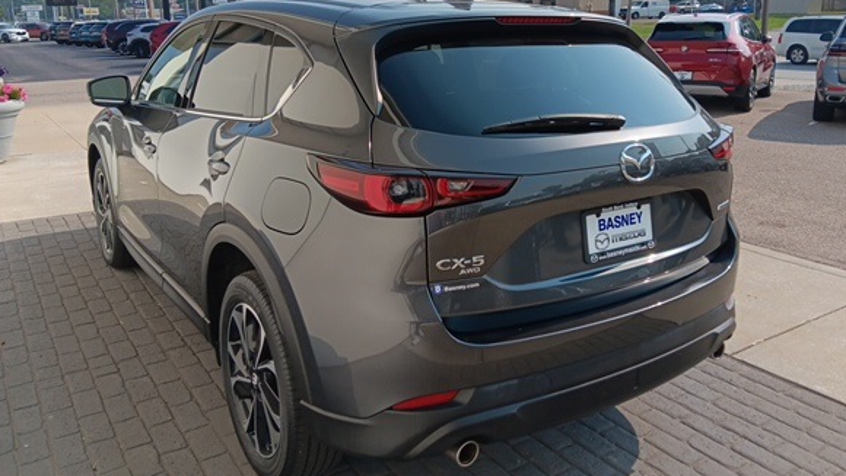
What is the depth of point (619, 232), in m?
2.12
